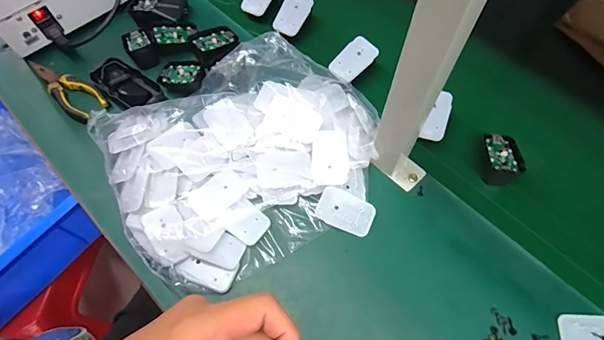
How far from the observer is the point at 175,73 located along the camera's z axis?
1.780 ft

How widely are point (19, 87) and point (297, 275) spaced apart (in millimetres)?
495

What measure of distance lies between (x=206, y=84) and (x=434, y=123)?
0.314m

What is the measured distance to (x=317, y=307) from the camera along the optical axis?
0.424 m

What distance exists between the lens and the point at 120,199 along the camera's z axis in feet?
1.539

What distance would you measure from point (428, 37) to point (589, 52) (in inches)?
17.78

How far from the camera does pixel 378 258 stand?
0.444 meters

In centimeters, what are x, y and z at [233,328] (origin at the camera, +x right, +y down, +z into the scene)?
(-3.8, 8.8, 21.1)

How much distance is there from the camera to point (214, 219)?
445 mm

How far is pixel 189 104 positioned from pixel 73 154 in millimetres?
179

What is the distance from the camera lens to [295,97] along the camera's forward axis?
0.483 metres

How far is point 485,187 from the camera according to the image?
19.92 inches

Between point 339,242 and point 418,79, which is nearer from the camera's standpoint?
point 418,79

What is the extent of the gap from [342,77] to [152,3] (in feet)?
1.067

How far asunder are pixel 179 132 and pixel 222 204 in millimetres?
107

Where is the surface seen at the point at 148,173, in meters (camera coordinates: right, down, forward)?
(-0.190, 0.004, 0.466)

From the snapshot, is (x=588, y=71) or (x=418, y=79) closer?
(x=418, y=79)

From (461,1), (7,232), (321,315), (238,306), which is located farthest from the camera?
(7,232)

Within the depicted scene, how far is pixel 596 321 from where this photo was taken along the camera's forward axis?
1.335 ft

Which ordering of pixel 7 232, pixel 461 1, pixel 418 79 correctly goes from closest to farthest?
pixel 461 1 < pixel 418 79 < pixel 7 232

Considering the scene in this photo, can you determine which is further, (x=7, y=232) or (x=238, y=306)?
(x=7, y=232)

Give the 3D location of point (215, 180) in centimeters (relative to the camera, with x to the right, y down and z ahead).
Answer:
(-10.5, 1.3, 46.0)

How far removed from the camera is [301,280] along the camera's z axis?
17.13 inches
